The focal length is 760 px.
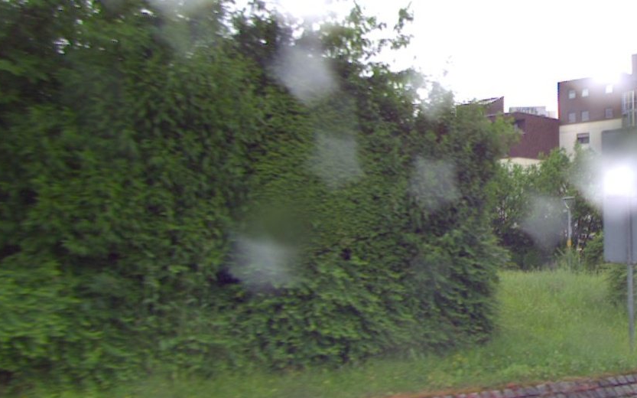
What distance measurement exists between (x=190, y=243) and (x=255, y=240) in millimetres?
652

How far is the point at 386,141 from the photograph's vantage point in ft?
27.2

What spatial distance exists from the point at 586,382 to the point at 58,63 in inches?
211

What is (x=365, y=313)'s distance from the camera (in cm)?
747

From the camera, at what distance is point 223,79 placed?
710cm

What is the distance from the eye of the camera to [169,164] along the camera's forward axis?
681 centimetres

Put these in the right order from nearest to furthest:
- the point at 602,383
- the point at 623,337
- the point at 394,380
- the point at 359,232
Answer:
the point at 394,380
the point at 602,383
the point at 359,232
the point at 623,337

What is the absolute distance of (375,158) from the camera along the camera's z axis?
8073mm

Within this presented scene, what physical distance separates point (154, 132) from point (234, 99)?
882 mm

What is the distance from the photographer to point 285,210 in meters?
7.41

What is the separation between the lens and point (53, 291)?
6.09 meters

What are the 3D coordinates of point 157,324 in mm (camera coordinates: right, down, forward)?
(-1359, 1064, 6944)

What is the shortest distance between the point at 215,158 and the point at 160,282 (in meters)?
1.17

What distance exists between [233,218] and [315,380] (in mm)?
1828

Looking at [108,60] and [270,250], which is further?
[270,250]

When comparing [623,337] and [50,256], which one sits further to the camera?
[623,337]

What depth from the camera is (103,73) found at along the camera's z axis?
21.4 ft

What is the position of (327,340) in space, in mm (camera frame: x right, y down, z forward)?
(91, 1300, 7285)

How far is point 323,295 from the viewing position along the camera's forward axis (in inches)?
283

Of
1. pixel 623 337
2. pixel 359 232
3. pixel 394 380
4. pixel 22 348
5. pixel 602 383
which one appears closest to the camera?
pixel 22 348

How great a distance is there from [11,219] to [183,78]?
5.74 ft

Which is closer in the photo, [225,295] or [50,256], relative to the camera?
[50,256]

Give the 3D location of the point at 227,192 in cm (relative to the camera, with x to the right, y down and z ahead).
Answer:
(-81, -5, 736)
